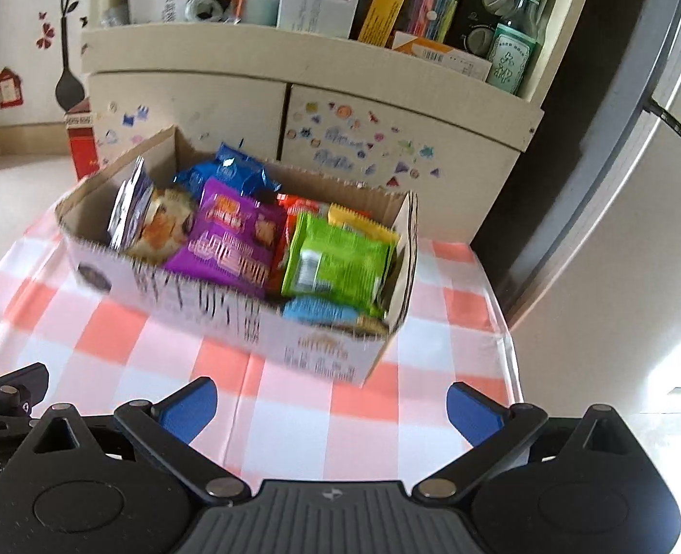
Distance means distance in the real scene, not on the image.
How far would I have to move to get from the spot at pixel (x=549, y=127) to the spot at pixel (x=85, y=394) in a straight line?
60.4cm.

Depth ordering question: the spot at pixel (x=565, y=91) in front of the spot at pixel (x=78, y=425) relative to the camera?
No.

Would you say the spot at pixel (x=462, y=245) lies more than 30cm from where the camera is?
Yes.

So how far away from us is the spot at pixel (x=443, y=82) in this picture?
31.9cm.

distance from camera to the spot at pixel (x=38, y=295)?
25.9cm.

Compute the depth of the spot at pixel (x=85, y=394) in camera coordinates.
21.6cm.

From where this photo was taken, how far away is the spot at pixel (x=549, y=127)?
41.2cm.

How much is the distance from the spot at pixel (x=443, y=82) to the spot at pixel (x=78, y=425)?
38.4cm.

